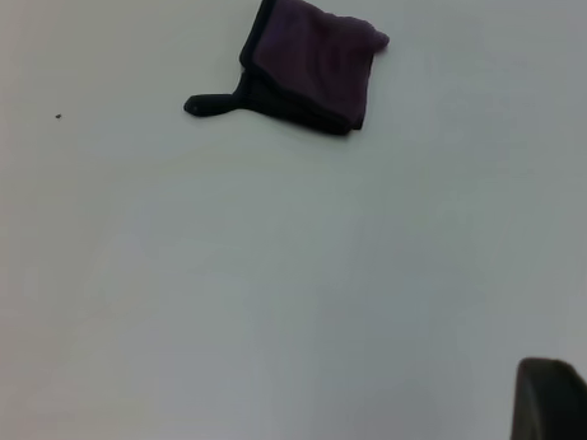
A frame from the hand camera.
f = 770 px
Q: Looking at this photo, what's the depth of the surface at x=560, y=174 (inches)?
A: 22.3 in.
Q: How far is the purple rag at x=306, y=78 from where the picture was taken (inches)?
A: 22.7 in.
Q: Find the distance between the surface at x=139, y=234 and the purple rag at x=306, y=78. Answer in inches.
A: 6.7 in.
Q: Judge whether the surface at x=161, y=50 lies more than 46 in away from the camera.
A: Nope.
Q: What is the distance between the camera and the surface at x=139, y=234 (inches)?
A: 20.8 in.
